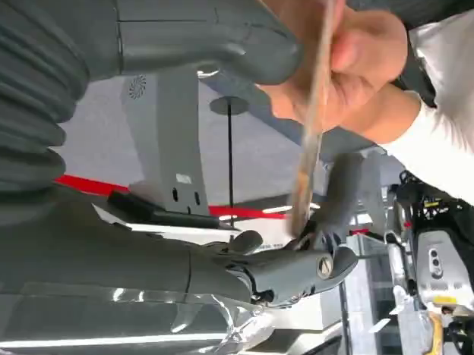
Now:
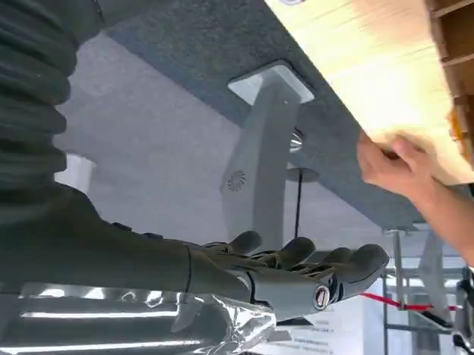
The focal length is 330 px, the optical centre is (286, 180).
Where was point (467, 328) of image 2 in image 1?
[398, 225]
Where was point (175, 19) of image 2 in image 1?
out of view
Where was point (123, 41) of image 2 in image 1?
out of view
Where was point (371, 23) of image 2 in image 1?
out of view
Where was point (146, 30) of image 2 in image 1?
out of view
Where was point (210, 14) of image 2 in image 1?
out of view
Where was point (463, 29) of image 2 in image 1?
out of view
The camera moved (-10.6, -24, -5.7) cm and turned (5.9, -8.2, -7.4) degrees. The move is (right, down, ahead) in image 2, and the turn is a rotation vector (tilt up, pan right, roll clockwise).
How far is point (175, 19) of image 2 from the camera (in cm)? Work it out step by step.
Match in image 1: out of view, so can't triangulate
Estimated depth ≈ 114.6 cm
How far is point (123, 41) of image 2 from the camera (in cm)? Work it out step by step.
Match in image 1: out of view, so can't triangulate
Estimated depth ≈ 125.9 cm
